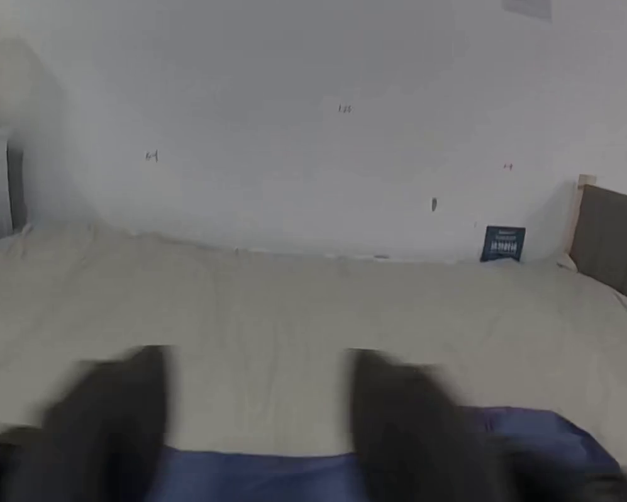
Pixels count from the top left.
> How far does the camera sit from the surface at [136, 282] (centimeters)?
79.6 cm
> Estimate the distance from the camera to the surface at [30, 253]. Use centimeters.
82.6 cm
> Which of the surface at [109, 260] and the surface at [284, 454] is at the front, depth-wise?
the surface at [284, 454]
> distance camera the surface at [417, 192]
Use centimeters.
101.9 cm
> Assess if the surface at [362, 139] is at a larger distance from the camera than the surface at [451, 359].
yes
